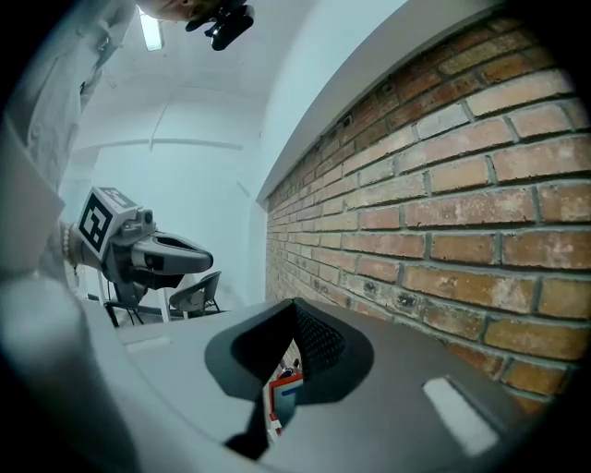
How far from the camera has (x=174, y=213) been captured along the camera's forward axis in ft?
4.108

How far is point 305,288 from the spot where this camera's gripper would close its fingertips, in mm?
552

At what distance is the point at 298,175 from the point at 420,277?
738 millimetres

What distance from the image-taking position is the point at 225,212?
1.467 metres

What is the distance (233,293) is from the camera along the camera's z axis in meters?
1.466

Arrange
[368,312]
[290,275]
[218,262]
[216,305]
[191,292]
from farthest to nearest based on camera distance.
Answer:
[218,262] → [216,305] → [191,292] → [290,275] → [368,312]

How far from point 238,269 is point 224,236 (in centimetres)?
39.9

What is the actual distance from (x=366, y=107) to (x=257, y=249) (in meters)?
1.481

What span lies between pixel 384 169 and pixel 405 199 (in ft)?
0.308

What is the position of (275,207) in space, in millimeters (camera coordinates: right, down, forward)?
(-188, -208, 1228)

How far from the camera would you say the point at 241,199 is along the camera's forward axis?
60.33 inches

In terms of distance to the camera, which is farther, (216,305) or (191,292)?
(216,305)

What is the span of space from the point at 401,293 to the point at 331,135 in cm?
56.8

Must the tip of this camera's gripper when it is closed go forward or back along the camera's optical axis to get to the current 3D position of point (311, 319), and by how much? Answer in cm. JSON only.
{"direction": "back", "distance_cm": 2.6}

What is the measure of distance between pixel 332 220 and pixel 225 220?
1361 millimetres

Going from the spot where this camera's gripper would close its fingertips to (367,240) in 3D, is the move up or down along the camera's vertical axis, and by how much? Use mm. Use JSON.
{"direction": "up", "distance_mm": 27}

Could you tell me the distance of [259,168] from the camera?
4.130ft

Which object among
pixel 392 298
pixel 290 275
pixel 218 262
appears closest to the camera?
pixel 392 298

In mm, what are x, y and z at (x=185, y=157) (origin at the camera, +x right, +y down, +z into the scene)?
(-1344, -880, 1297)

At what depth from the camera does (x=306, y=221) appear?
2.140ft

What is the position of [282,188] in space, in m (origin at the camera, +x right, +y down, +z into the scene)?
(-0.115, -0.330, 1.073)

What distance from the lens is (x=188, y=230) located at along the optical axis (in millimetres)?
1313

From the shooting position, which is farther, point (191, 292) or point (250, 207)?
point (250, 207)

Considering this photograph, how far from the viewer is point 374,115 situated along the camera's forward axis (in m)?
0.292

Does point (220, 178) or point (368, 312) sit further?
point (220, 178)

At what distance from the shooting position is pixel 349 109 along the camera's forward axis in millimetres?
374

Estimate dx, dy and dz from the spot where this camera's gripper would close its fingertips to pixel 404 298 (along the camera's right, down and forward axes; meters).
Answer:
(0.224, 0.085, 0.115)
